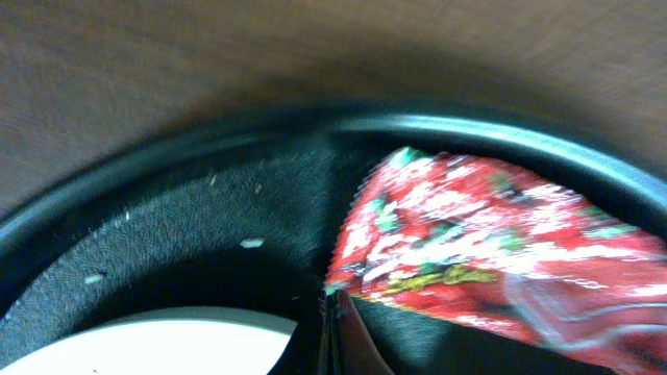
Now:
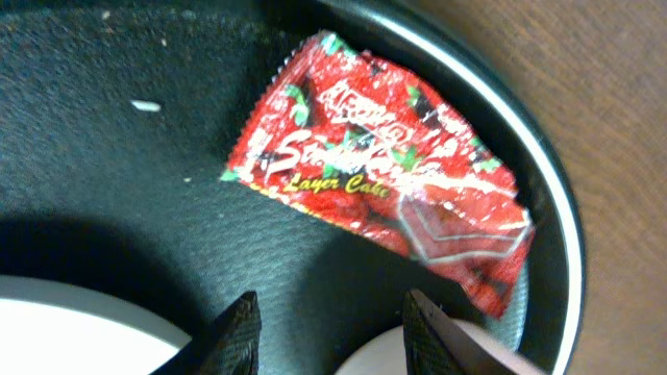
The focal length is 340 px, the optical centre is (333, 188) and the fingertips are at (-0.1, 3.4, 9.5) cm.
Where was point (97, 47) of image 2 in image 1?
[209, 207]
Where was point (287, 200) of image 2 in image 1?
[388, 302]
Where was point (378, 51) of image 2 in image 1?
[453, 150]
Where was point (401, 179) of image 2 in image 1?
[507, 262]
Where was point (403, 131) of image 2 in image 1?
[497, 215]
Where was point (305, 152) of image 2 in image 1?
[397, 255]
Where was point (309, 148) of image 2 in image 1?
[400, 250]
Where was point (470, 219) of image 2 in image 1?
[605, 289]
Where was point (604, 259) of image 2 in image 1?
out of view
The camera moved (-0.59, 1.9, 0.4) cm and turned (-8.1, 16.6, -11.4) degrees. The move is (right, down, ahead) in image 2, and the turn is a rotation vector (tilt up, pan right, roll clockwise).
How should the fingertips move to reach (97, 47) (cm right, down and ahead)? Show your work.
In image 1: (209, 207)
Lens distortion: small
Corrected for the turn = (209, 207) rotated by (8.1, -16.6, 11.4) degrees = (83, 117)
Parallax in y = 117 − 47 = 70 px
Pixels from centre = 117 − 188 = -71 px
Depth = (focal length × move down − pixels from centre × move ahead) ÷ parallax = (340 × 1.9 − (-71) × 0.4) ÷ 70 = (646 − (-28.4)) ÷ 70 = 674.4 ÷ 70 = 9.6 cm
Right of the camera ≈ -6.8 cm
Down from the camera ≈ -4.1 cm
From the fingertips = (right, down, depth) − fingertips = (-6.8, -4.1, 9.6) − (-0.1, 3.4, 9.5) = (-6.7, -7.5, 0.1) cm
Would closing now pinch that exact spot? no
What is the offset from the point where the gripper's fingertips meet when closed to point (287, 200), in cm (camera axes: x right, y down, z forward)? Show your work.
In image 1: (388, 302)
Lens distortion: small
Corrected for the turn = (388, 302) rotated by (8.1, -16.6, 11.4) degrees = (271, 250)
Parallax in y = 250 − 200 = 50 px
Pixels from centre = 250 − 188 = 62 px
Depth = (focal length × move down − pixels from centre × move ahead) ÷ parallax = (340 × 1.9 − 62 × 0.4) ÷ 50 = (646 − 24.8) ÷ 50 = 621.2 ÷ 50 = 12.4 cm
Right of the camera = (x − centre x) × depth ÷ focal length = (287 − 333) × 12.4 ÷ 340 = -1.7 cm
Down from the camera = (y − centre y) × depth ÷ focal length = (200 − 188) × 12.4 ÷ 340 = 0.4 cm
From the fingertips = (right, down, depth) − fingertips = (-1.7, 0.4, 12.4) − (-0.1, 3.4, 9.5) = (-1.6, -3.0, 2.9) cm
Would closing now pinch that exact spot? no
